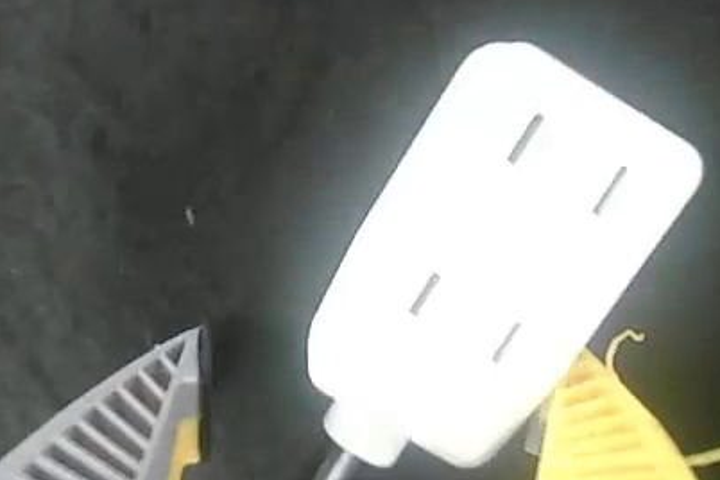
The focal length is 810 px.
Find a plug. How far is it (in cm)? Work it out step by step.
Pixel: (532, 194)
Edge pixels: (366, 459), (602, 89)
Apparent span = √((602 − 366)² + (459 − 89)²) = 439 px
Physical span ≈ 5.5 cm
Distance from the camera = focal length × physical span / apparent span = 810 × 5.5 / 439 = 10.1 cm
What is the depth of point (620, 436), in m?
0.098
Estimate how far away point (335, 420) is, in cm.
10.9
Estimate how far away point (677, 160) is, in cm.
9.7
